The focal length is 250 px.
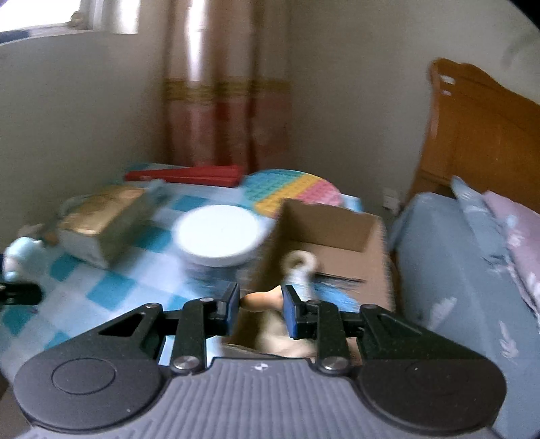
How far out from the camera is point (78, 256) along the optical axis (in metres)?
0.287

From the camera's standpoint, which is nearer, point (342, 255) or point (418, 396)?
point (418, 396)

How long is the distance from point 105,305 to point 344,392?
28.5cm

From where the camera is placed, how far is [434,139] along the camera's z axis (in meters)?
0.763

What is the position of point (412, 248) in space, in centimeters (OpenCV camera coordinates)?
(55.9, 6.1, 82.5)

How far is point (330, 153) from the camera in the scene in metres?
1.090

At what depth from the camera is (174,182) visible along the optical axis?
0.499 m

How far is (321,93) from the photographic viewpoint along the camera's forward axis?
0.950 metres

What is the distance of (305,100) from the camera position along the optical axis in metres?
0.988

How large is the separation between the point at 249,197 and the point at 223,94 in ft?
1.122

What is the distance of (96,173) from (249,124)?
0.453m

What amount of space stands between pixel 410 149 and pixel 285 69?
649 millimetres

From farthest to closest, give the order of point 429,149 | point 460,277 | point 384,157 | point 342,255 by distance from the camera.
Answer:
1. point 384,157
2. point 429,149
3. point 460,277
4. point 342,255

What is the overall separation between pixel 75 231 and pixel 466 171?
122.2cm

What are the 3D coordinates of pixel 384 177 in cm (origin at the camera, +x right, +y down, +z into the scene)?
(57.4, -25.9, 107.2)

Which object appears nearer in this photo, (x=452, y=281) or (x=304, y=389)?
(x=304, y=389)

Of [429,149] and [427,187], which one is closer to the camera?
[429,149]

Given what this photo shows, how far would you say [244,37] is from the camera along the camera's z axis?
0.500 m

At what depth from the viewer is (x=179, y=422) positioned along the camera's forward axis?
1.50 inches

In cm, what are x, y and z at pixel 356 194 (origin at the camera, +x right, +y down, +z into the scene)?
(45.3, -18.5, 116.3)

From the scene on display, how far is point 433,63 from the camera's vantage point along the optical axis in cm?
68.1

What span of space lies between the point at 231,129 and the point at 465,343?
80.3cm

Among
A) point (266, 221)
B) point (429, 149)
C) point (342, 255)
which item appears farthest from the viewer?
point (429, 149)
